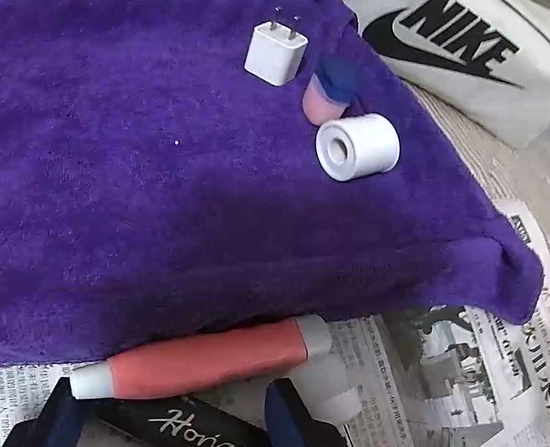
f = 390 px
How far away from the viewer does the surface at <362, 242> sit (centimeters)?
About 17.2 cm.
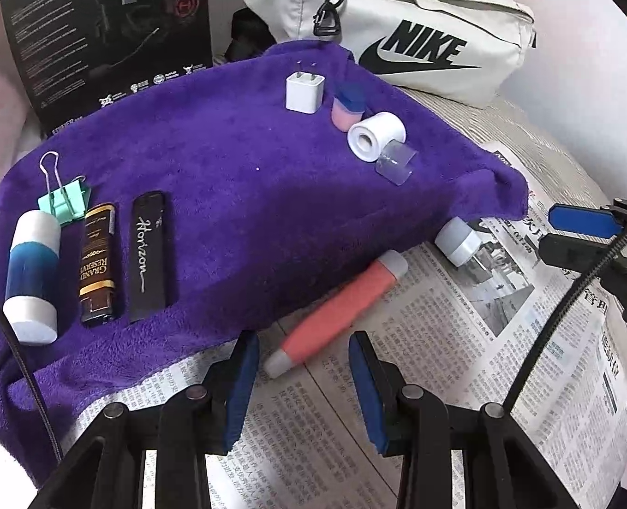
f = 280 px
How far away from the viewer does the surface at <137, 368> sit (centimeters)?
About 9.3 cm.
